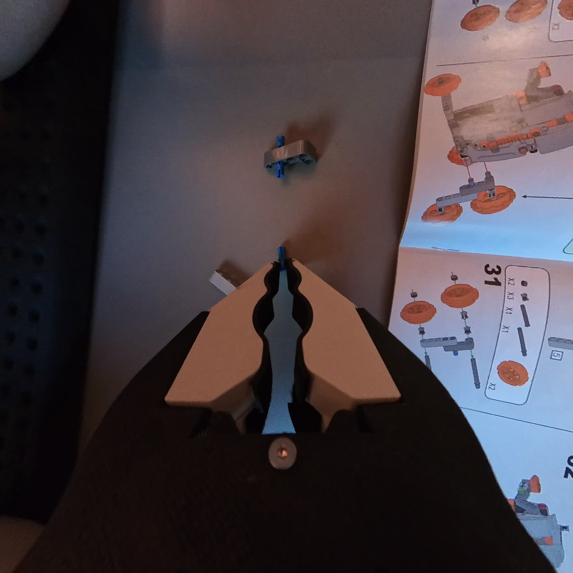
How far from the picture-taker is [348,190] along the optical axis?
144 mm

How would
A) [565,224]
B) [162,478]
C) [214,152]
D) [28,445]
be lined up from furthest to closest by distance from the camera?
[28,445] > [214,152] > [565,224] > [162,478]

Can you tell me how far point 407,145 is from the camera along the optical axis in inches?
5.37

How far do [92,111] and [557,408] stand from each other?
0.334 m

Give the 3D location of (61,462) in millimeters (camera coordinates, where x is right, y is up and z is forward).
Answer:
(-179, -140, 192)

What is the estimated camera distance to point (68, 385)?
18.7 centimetres

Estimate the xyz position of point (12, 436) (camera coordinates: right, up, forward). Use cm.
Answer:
(-21.4, -11.7, 18.7)

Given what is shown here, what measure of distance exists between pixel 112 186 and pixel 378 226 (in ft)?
0.647

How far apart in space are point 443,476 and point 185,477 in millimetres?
51

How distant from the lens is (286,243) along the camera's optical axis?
6.06 inches

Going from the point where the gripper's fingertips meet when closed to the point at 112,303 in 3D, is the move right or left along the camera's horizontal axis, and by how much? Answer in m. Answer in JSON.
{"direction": "left", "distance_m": 0.134}

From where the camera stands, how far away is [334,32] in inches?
5.65

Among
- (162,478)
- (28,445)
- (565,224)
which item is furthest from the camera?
(28,445)

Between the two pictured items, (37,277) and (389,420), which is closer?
(389,420)

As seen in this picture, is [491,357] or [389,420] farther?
[491,357]

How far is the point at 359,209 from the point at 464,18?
10.8 centimetres

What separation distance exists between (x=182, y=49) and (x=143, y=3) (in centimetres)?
5.1

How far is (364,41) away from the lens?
5.51 inches

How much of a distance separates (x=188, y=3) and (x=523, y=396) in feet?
1.040

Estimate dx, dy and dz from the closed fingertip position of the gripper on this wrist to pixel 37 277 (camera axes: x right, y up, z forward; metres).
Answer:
(-0.181, -0.006, 0.023)

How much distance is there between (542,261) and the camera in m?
0.121

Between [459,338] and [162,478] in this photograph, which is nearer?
[162,478]

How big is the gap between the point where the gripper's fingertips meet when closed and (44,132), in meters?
0.195

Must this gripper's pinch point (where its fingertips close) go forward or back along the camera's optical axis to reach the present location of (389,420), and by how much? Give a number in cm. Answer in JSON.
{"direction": "back", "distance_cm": 9.3}

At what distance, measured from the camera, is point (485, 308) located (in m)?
0.123

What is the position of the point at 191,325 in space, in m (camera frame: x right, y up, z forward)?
(-0.035, -0.015, 0.089)

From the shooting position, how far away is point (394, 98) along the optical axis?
137 mm
